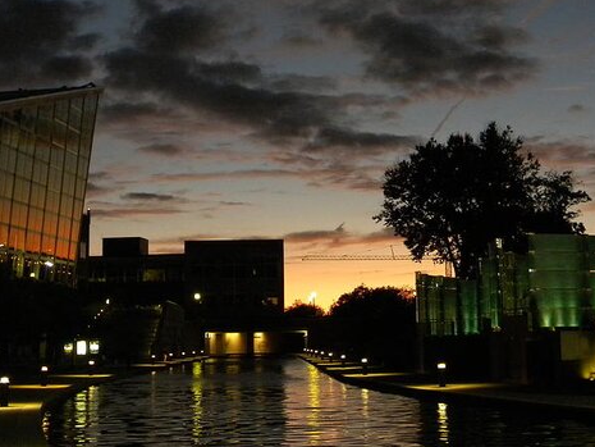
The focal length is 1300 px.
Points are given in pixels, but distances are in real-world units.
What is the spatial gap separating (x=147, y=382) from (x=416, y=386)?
16686 mm

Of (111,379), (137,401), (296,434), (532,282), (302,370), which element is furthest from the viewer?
(302,370)

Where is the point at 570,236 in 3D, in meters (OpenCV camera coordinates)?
(10.06, 0.47, 47.84)

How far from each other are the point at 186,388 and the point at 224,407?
47.3 ft

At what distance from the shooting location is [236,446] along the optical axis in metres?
21.9

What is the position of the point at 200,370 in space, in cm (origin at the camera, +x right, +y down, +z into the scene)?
(-586, 887, 7856)

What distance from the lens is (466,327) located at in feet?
212

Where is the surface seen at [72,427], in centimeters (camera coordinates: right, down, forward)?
(-478, 432, 2773)

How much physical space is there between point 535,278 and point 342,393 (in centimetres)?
891

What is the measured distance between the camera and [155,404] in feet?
121

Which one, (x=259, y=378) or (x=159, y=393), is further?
(x=259, y=378)

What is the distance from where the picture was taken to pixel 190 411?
107ft

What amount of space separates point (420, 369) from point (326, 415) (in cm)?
3584

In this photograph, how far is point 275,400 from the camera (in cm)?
3818

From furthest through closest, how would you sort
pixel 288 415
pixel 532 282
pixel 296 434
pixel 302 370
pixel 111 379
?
pixel 302 370, pixel 111 379, pixel 532 282, pixel 288 415, pixel 296 434

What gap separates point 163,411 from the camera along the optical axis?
107 feet

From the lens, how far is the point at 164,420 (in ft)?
95.3

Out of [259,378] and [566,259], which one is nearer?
[566,259]

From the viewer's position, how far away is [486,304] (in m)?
56.5

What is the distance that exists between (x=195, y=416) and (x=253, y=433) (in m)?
5.77

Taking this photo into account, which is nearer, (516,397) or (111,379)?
(516,397)

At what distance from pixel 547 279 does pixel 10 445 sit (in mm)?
29450

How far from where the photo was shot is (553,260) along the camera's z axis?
4664 cm
